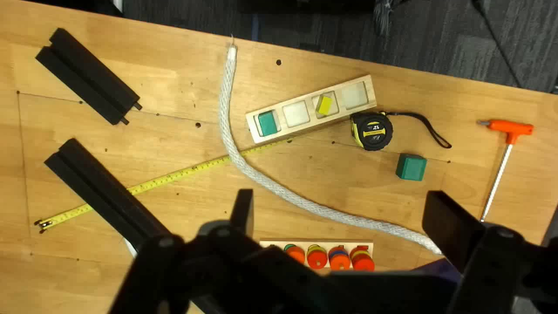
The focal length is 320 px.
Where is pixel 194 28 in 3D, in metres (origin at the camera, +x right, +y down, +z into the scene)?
(-0.361, -0.544, 1.340)

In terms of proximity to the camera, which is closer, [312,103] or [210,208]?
[312,103]

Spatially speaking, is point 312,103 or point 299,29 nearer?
point 312,103

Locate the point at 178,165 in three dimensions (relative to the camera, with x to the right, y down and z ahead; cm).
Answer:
(-18.4, 1.3, 57.5)

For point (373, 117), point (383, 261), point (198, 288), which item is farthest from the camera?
point (383, 261)

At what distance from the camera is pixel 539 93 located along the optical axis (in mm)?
541

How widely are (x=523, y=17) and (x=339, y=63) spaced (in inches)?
51.40

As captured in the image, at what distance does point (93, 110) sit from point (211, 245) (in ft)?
1.767

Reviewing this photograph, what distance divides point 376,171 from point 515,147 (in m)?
0.245

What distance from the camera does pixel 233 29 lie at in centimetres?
133.9

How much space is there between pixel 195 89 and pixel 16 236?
0.453 meters

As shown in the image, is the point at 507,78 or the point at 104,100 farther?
the point at 507,78

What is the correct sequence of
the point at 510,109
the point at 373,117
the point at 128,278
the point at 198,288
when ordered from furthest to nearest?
the point at 510,109 → the point at 373,117 → the point at 198,288 → the point at 128,278

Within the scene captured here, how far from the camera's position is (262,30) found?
4.398ft

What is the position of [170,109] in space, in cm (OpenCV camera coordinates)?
(-18.8, -8.4, 54.7)

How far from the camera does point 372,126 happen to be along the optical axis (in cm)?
51.8

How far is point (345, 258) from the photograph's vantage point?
579 mm

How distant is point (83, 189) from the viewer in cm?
56.7

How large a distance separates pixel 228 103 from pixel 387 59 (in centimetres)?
106.0

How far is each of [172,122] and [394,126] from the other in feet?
1.261

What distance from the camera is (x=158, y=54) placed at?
20.57 inches

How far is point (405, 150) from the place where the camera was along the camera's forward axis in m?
0.567

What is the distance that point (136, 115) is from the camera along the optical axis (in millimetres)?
550
